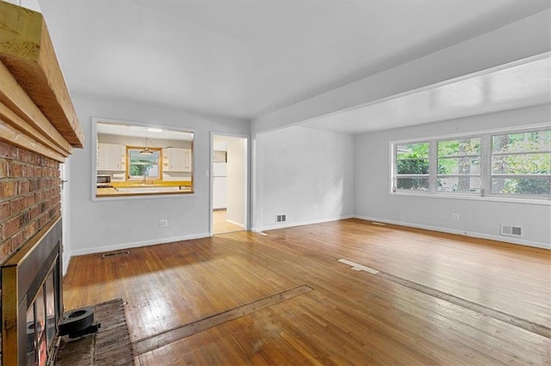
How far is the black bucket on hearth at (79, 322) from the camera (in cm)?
189.1
